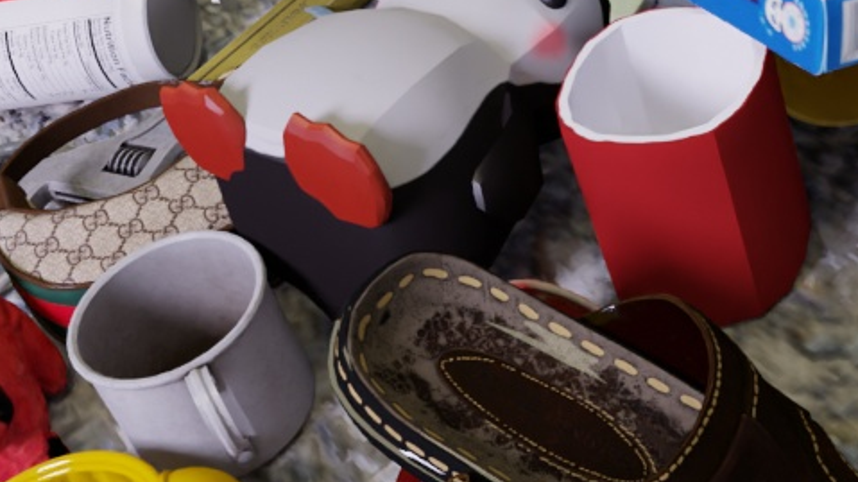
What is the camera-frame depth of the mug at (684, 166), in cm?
65.9
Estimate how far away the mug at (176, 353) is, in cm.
65.8
